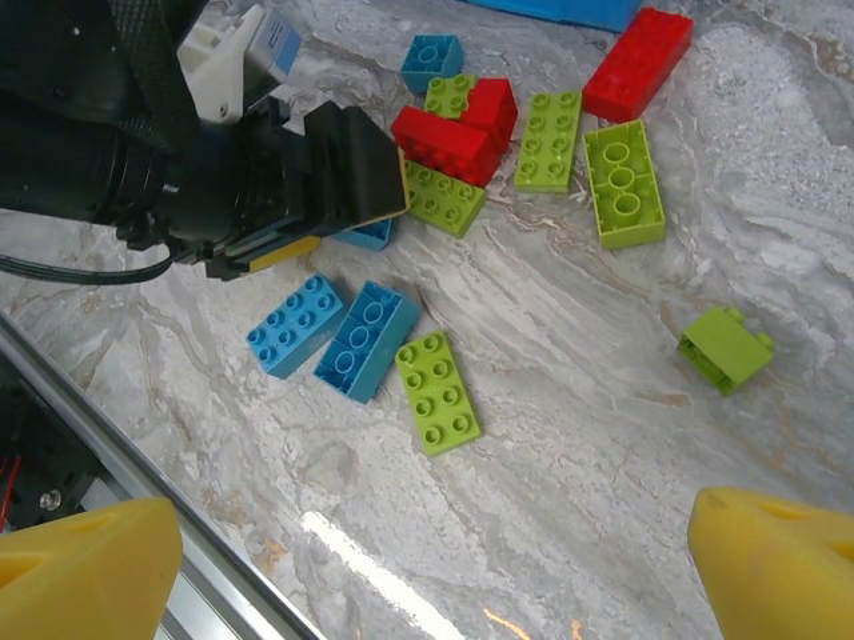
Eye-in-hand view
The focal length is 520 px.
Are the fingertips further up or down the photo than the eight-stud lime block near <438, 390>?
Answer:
down
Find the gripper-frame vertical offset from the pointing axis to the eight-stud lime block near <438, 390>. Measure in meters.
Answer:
down 0.083 m
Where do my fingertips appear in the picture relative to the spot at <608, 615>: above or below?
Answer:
above
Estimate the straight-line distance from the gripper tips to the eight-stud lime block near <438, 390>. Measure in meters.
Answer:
approximately 0.190 m
